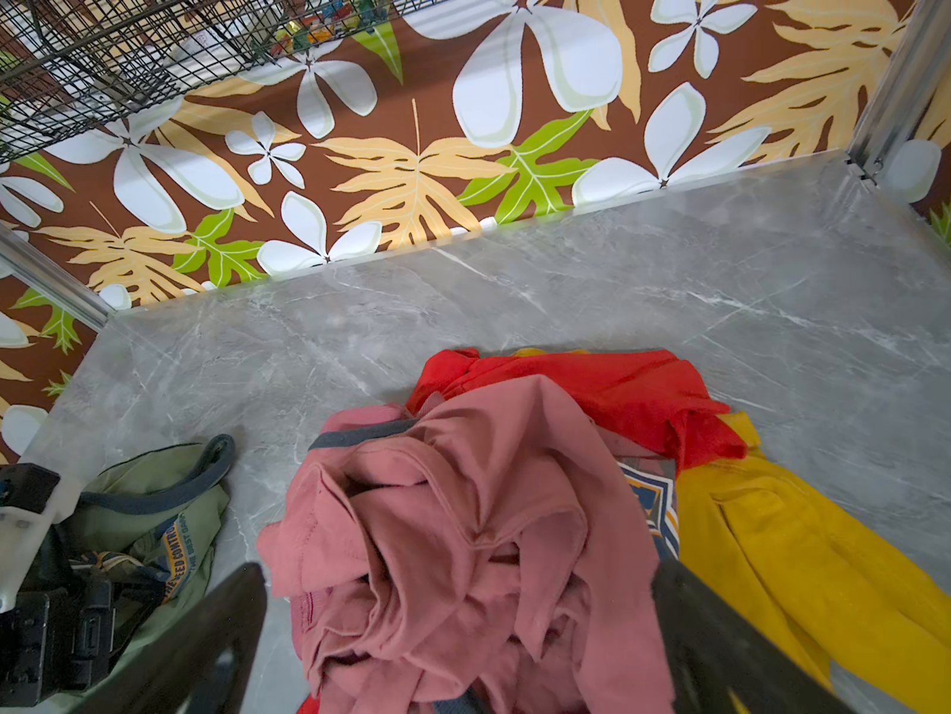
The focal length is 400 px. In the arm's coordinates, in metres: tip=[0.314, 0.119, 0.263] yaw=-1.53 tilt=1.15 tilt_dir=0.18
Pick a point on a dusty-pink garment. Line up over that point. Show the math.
Dusty-pink garment: at (438, 522)
Where the gripper would land: (533, 638)
Gap right in the image ≈ -0.040 m
Gap up in the image ≈ 0.048 m
Image right, in the arm's axes = (cos(yaw), sin(yaw)) = (cos(-1.53), sin(-1.53)) = (0.041, -0.999)
Image up, in the arm's axes = (-sin(yaw), cos(yaw)) = (0.999, 0.041)
Move = gap right × image right + gap up × image up = -0.040 × (0.041, -0.999) + 0.048 × (0.999, 0.041) = (0.046, 0.042) m
New position = tip + move = (0.314, 0.119) + (0.046, 0.042) = (0.360, 0.161) m
Length of the move = √(0.046² + 0.042²) = 0.062 m
Lined up to begin with (within 0.02 m)? 0.062 ≥ 0.02, so no
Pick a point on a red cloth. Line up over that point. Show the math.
Red cloth: at (644, 395)
Where the gripper would land: (533, 638)
Gap right in the image ≈ 0.094 m
Gap up in the image ≈ 0.138 m
Image right, in the arm's axes = (cos(yaw), sin(yaw)) = (cos(-1.53), sin(-1.53)) = (0.041, -0.999)
Image up, in the arm's axes = (-sin(yaw), cos(yaw)) = (0.999, 0.041)
Move = gap right × image right + gap up × image up = 0.094 × (0.041, -0.999) + 0.138 × (0.999, 0.041) = (0.142, -0.088) m
New position = tip + move = (0.314, 0.119) + (0.142, -0.088) = (0.456, 0.031) m
Length of the move = √(0.142² + (-0.088)²) = 0.167 m
Lined up to begin with (within 0.02 m)? 0.167 ≥ 0.02, so no
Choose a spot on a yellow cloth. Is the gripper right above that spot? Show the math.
Yellow cloth: at (822, 586)
Where the gripper would land: (533, 638)
Gap right in the image ≈ 0.166 m
Gap up in the image ≈ 0.025 m
Image right, in the arm's axes = (cos(yaw), sin(yaw)) = (cos(-1.53), sin(-1.53)) = (0.041, -0.999)
Image up, in the arm's axes = (-sin(yaw), cos(yaw)) = (0.999, 0.041)
Move = gap right × image right + gap up × image up = 0.166 × (0.041, -0.999) + 0.025 × (0.999, 0.041) = (0.032, -0.165) m
New position = tip + move = (0.314, 0.119) + (0.032, -0.165) = (0.346, -0.046) m
Length of the move = √(0.032² + (-0.165)²) = 0.168 m
Lined up (within 0.02 m)? 0.168 ≥ 0.02, so no
